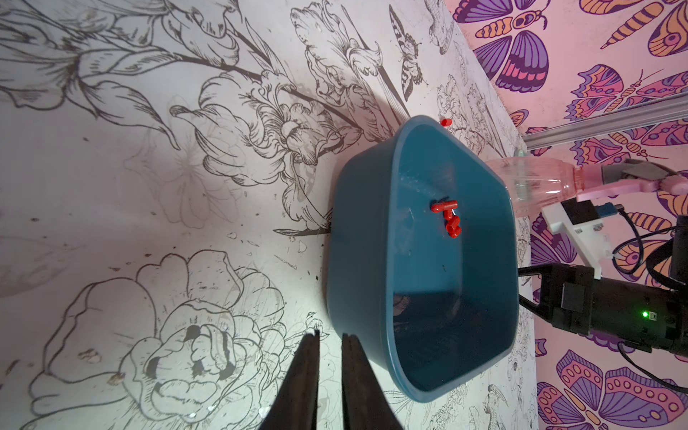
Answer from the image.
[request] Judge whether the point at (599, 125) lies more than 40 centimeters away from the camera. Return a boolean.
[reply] true
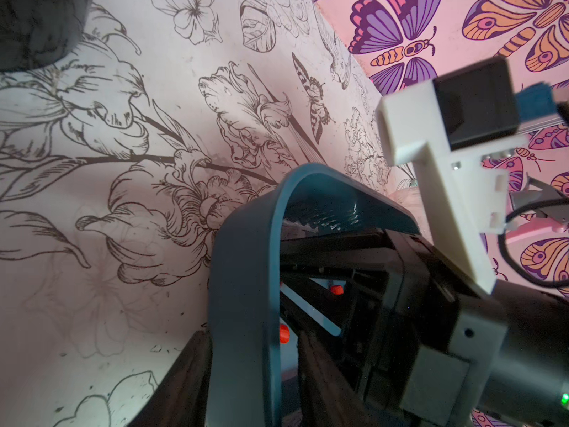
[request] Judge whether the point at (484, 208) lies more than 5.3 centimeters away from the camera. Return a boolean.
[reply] true
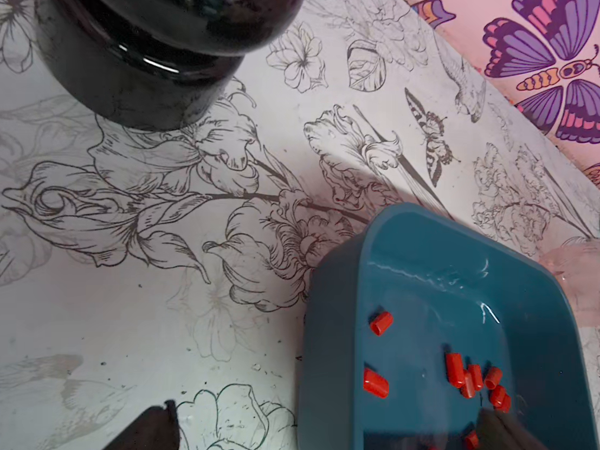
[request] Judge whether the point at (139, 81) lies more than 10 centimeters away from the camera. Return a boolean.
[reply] true
